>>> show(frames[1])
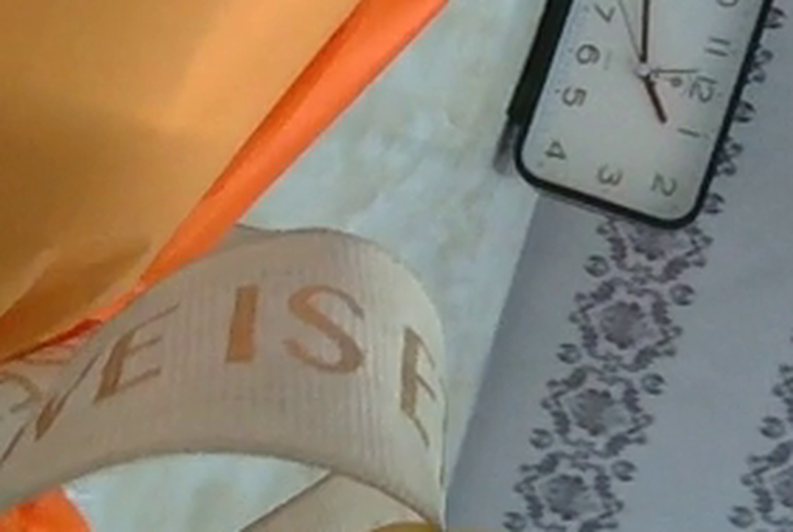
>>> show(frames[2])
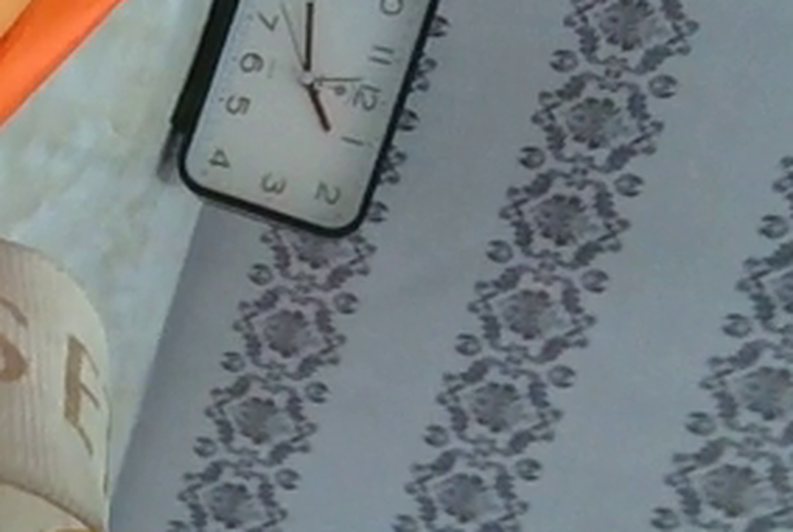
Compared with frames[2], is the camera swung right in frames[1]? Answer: no
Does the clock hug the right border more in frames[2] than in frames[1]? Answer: no
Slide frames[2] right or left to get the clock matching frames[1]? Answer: right
